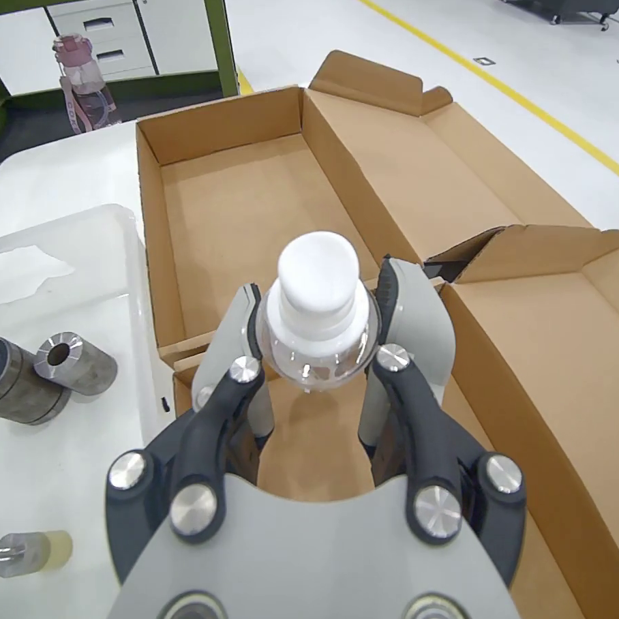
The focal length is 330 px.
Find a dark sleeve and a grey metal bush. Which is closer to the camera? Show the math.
Dark sleeve: pixel (7, 382), depth ≈ 21.7 cm
Grey metal bush: pixel (75, 363), depth ≈ 24.0 cm
Compare the depths: 21.7 < 24.0
Answer: dark sleeve
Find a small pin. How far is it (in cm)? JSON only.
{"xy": [27, 553], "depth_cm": 18.2}
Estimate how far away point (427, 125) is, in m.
0.50
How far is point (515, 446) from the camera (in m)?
0.23
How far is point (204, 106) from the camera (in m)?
0.40
